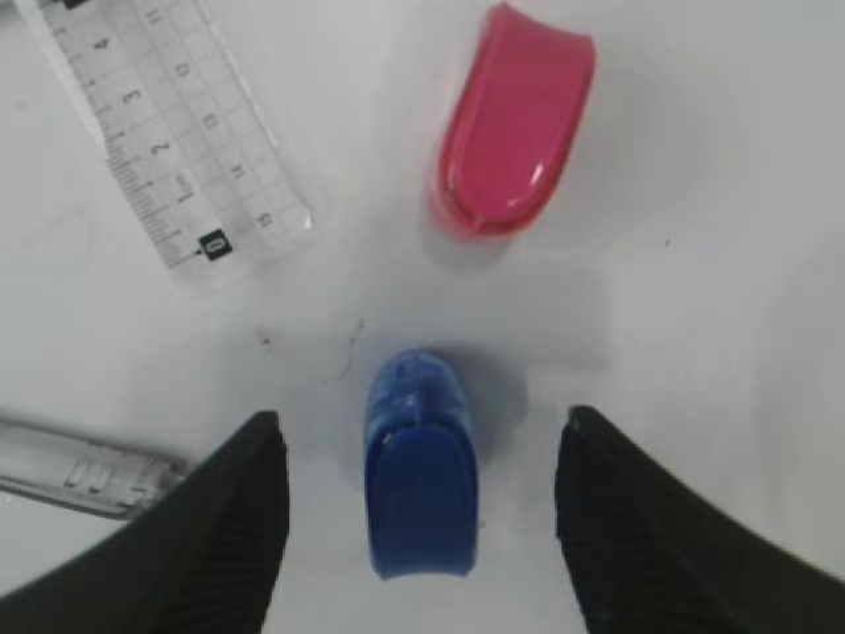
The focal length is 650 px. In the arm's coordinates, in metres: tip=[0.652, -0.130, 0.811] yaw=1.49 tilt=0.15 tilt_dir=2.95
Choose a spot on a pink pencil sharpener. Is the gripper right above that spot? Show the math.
Pink pencil sharpener: pixel (515, 124)
Spot straight below the gripper: (419, 428)
Offset right in the picture ≈ 0.014 m
Offset up in the picture ≈ 0.055 m
Picture right, in the arm's axes = (cos(yaw), sin(yaw)) = (cos(1.49), sin(1.49)) = (0.081, 0.997)
Picture up, in the arm's axes = (-sin(yaw), cos(yaw)) = (-0.997, 0.081)
Move = offset right × picture right + offset up × picture up = 0.014 × (0.081, 0.997) + 0.055 × (-0.997, 0.081) = (-0.054, 0.018) m
New position = tip + move = (0.652, -0.130) + (-0.054, 0.018) = (0.598, -0.112) m
Length of the move = √((-0.054)² + 0.018²) = 0.057 m
Lined up (within 0.02 m)? 0.057 ≥ 0.02, so no
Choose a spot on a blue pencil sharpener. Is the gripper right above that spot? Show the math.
Blue pencil sharpener: pixel (420, 468)
Spot straight below the gripper: (419, 428)
Offset right in the picture ≈ -0.001 m
Offset up in the picture ≈ 0.001 m
Picture right, in the arm's axes = (cos(yaw), sin(yaw)) = (cos(1.49), sin(1.49)) = (0.081, 0.997)
Picture up, in the arm's axes = (-sin(yaw), cos(yaw)) = (-0.997, 0.081)
Move = offset right × picture right + offset up × picture up = -0.001 × (0.081, 0.997) + 0.001 × (-0.997, 0.081) = (-0.001, -0.001) m
New position = tip + move = (0.652, -0.130) + (-0.001, -0.001) = (0.651, -0.131) m
Length of the move = √((-0.001)² + (-0.001)²) = 0.001 m
Lined up (within 0.02 m)? 0.001 < 0.02, so yes
